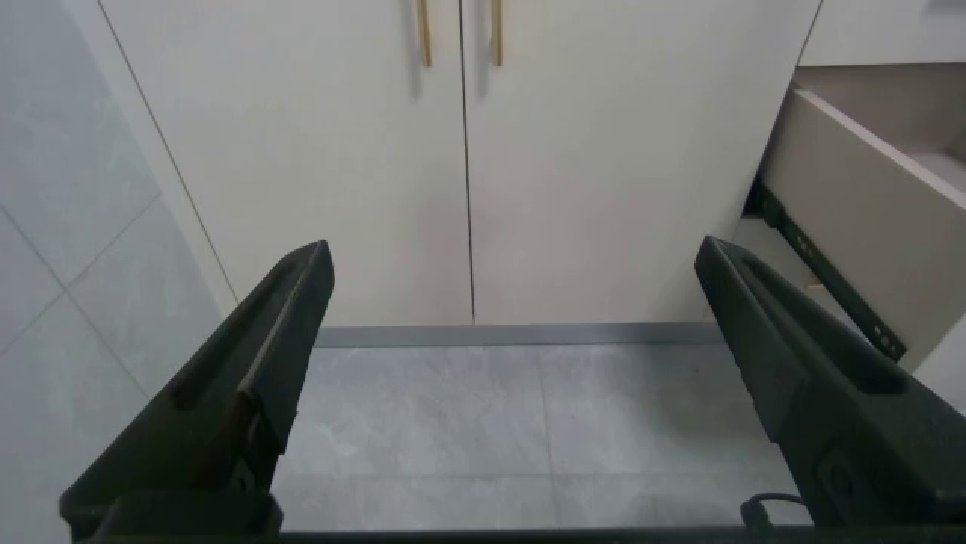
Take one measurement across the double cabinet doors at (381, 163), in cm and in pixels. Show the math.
Real span ≈ 79.3 cm
Opposite edges: (175, 163), (755, 163)
Span in the image = 755 − 175 = 580 px
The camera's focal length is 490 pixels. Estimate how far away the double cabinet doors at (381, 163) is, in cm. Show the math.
Distance from the camera = focal length × real span / span in the image = 490 × 79.3 / 580 = 67.0 cm
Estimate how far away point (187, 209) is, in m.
0.708
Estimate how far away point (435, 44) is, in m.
0.570
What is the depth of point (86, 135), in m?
0.560
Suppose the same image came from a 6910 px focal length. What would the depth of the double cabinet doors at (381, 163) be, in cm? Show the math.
Distance from the camera = focal length × real span / span in the image = 6910 × 79.3 / 580 = 944.8 cm
